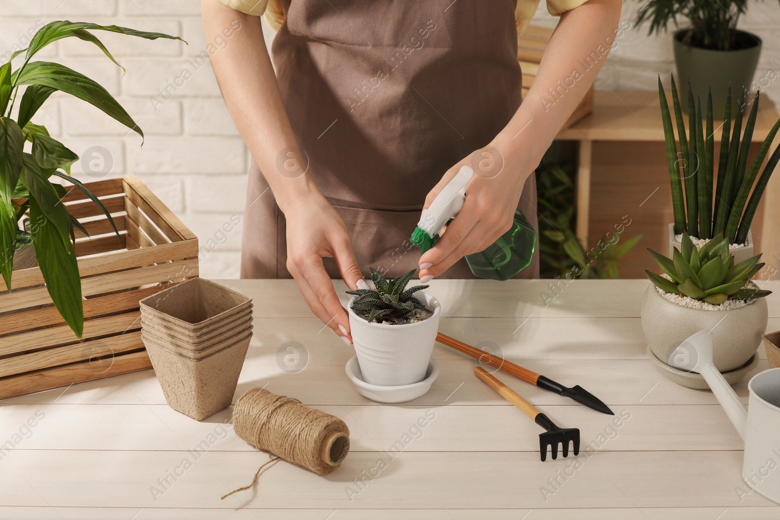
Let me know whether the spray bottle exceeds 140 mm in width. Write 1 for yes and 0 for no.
0
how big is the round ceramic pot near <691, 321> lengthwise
About 113 mm.
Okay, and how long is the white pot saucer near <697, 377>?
About 94 mm.
